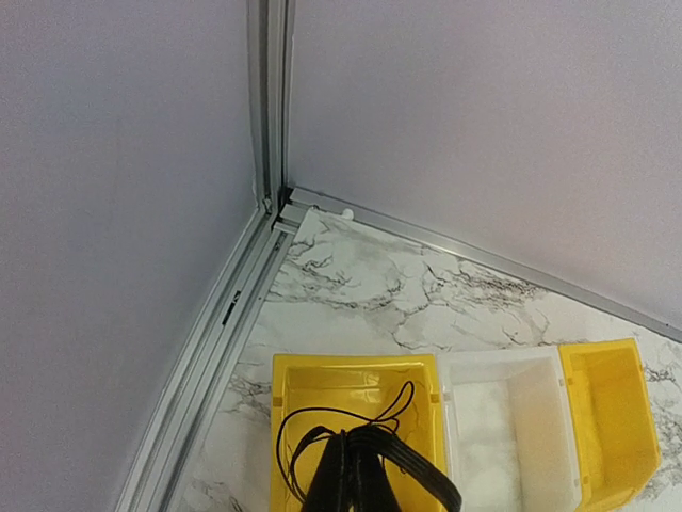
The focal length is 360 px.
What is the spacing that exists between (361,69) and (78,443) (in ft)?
1.251

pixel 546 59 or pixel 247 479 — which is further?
pixel 247 479

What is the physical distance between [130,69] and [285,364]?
0.699 feet

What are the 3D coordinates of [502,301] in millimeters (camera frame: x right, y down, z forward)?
(178, 44, 387)

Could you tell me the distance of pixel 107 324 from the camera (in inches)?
8.26

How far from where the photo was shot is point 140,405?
276mm

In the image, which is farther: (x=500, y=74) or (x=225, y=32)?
(x=500, y=74)

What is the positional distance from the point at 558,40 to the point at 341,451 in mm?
300

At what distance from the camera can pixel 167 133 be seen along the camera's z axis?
0.220 metres

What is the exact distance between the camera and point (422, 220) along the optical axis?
0.429 m

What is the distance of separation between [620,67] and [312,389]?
0.382 metres

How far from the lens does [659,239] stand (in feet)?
1.017

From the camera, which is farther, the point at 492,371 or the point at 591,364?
the point at 591,364

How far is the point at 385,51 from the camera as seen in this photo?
10.59 inches

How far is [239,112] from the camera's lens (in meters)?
0.315

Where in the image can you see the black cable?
(340, 412)

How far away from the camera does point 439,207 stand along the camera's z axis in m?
0.401

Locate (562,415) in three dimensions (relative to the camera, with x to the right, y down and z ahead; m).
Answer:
(0.179, 0.127, 0.246)
